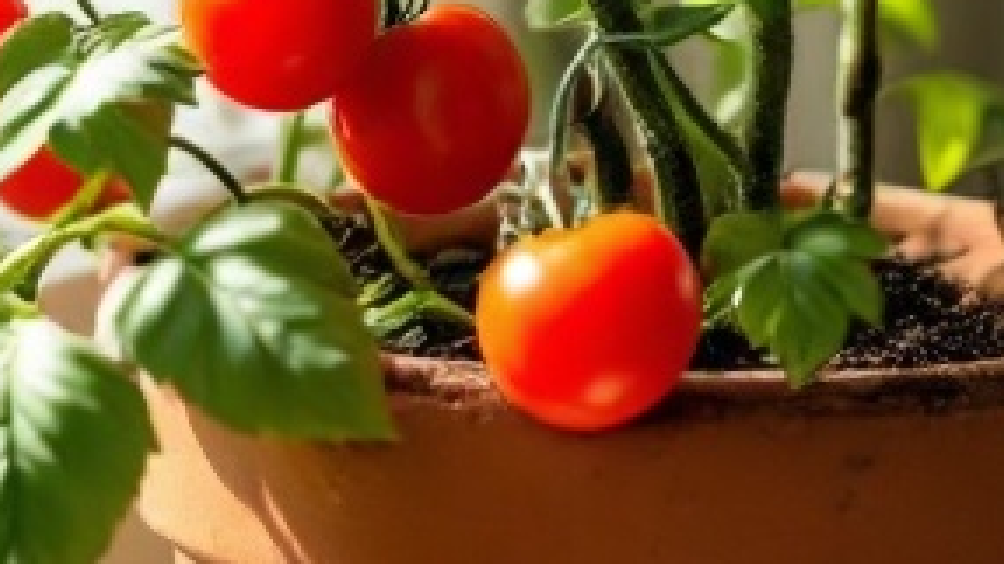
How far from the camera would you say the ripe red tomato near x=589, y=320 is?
81.5 cm
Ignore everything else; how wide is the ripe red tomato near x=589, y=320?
2.8 cm
